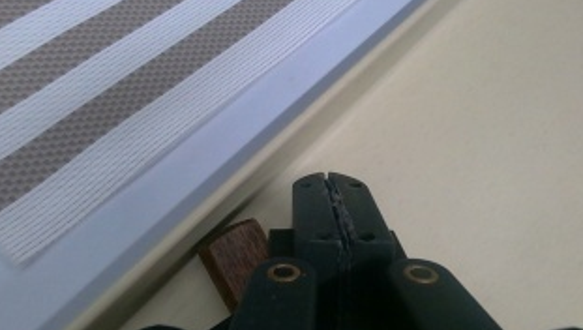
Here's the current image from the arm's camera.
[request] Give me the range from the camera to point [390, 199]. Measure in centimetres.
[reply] 12.2 cm
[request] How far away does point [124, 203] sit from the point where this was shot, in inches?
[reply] 4.2 in
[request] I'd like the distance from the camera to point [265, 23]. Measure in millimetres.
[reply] 139 mm
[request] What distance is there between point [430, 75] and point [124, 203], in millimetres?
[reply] 108 mm
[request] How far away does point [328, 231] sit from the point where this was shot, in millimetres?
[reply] 77 mm
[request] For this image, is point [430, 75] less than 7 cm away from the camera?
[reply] no
